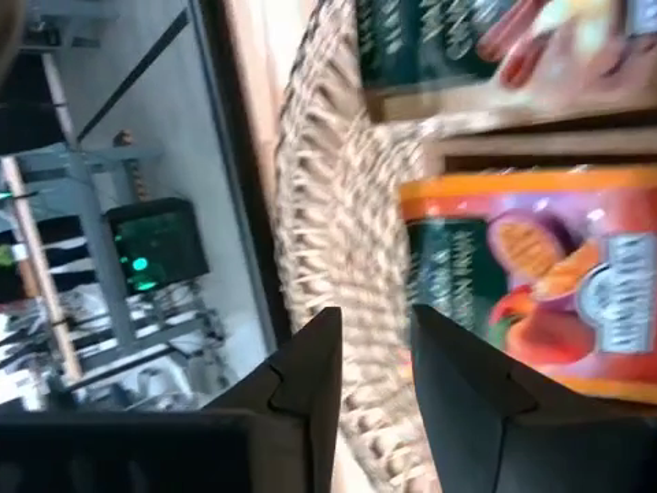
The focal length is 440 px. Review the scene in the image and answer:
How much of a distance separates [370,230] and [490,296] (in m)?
0.122

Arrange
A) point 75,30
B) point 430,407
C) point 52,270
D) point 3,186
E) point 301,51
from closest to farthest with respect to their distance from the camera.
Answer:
point 430,407, point 301,51, point 3,186, point 52,270, point 75,30

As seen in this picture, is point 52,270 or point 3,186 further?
point 52,270

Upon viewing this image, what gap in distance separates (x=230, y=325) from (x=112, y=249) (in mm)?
749

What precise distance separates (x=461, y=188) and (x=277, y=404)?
8.2 centimetres

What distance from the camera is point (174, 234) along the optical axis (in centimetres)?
247.3

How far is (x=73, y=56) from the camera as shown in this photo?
348.1cm

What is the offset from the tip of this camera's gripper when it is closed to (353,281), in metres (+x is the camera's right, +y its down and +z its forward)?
(0.003, 0.001, 0.153)

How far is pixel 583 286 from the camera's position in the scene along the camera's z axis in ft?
0.361

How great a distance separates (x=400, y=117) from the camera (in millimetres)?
113

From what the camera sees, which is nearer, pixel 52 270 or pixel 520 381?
pixel 520 381

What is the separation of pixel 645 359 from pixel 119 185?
3026mm

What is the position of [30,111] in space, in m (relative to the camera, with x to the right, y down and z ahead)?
(-2.412, -1.093, 3.624)

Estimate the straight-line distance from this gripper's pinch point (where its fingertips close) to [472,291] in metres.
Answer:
0.033

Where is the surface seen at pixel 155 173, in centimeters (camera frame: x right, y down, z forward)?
(-109.2, -46.3, 282.4)

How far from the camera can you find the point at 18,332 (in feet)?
8.889

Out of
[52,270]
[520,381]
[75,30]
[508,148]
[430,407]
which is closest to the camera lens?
[520,381]

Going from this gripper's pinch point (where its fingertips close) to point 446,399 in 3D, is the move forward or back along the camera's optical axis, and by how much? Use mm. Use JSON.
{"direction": "back", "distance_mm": 31}

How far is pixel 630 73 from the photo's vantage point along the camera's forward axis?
9.3cm

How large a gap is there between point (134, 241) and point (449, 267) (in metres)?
2.492

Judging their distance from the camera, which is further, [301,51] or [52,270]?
[52,270]

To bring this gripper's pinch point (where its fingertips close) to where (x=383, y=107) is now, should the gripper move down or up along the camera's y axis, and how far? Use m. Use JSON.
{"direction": "up", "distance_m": 0.056}

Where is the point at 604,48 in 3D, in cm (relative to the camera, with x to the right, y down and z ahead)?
(5.9, -4.2, 9.3)

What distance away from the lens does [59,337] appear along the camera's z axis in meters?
2.280

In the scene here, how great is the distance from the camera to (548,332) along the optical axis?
0.384ft

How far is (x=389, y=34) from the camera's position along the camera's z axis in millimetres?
108

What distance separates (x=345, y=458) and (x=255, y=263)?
0.160 meters
